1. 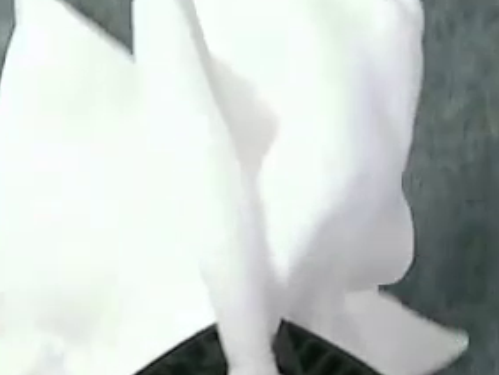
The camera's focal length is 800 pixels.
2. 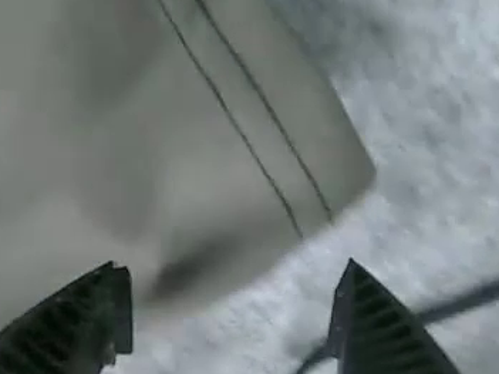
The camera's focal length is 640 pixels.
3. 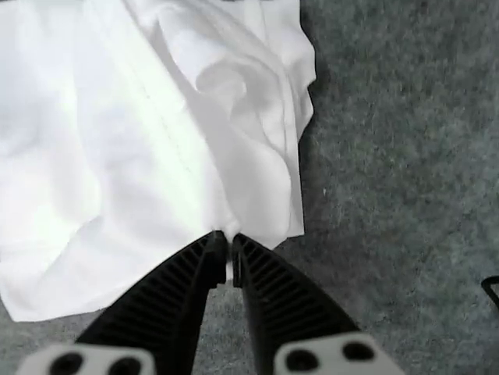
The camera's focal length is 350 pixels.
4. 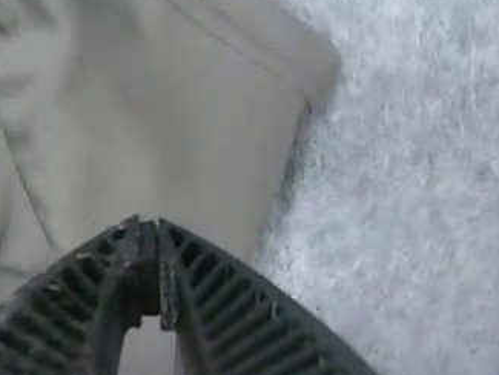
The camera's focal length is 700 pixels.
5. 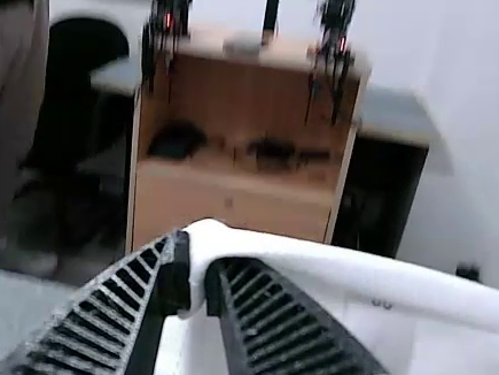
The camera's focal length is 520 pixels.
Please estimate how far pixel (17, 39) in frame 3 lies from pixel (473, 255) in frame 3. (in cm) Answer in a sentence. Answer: I get 28.5 cm.
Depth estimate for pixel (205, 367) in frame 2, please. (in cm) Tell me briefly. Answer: Approximately 18.7 cm.
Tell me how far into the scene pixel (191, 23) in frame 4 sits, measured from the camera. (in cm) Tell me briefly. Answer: Estimated at 19.8 cm.
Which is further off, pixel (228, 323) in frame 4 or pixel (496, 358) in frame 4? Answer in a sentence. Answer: I think pixel (496, 358) in frame 4.
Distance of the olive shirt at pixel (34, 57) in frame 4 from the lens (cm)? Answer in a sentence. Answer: It's roughly 19.2 cm from the lens.
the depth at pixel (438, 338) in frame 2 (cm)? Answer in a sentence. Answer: I'd say 18.0 cm.
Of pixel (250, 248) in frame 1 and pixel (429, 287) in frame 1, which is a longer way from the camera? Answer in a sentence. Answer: It's pixel (429, 287) in frame 1.
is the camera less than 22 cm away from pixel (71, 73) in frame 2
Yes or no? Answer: Yes
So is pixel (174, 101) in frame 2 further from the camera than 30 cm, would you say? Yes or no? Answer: No
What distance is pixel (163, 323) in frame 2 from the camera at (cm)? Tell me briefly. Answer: Roughly 18.0 cm.
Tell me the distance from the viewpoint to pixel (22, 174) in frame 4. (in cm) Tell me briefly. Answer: Somewhere near 19.6 cm.
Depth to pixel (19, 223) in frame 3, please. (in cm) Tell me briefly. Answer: 19.4 cm or so.
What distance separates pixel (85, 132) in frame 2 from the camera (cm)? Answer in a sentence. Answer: Its depth is about 15.5 cm.
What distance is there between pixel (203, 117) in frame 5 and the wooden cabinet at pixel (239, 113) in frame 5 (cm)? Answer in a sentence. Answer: They're about 8.9 cm apart.
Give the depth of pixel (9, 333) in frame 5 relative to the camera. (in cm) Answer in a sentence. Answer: It's roughly 62.6 cm from the lens.
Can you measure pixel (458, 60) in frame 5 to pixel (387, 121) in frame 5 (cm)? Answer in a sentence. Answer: It's about 29.7 cm.
